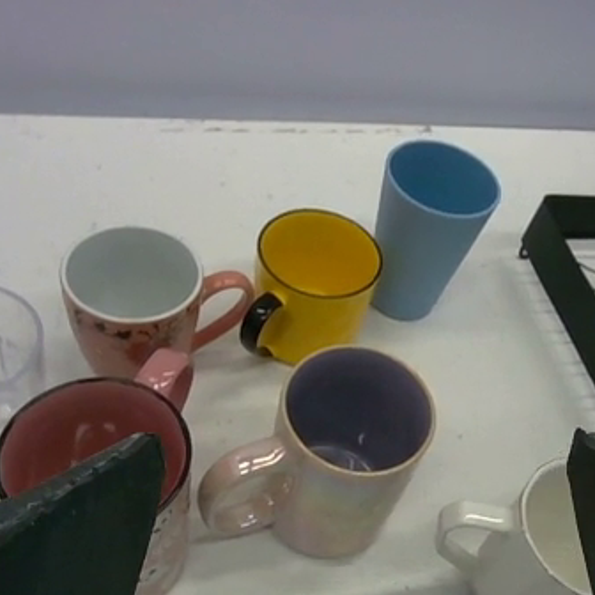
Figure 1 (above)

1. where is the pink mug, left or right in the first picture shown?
left
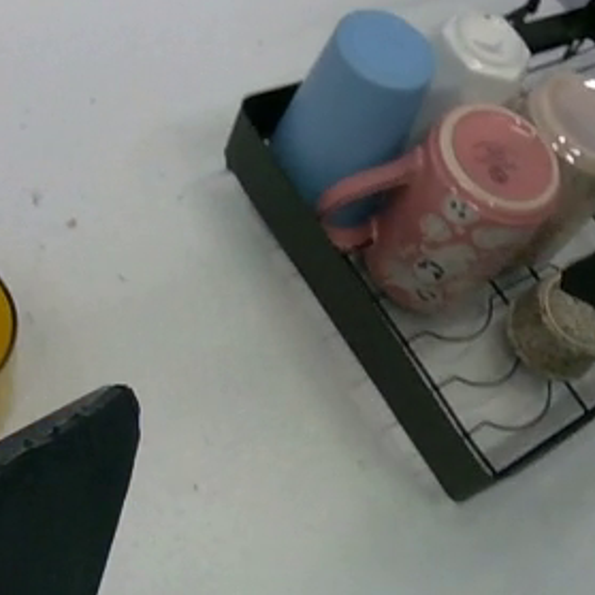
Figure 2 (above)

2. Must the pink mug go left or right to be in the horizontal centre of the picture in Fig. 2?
left
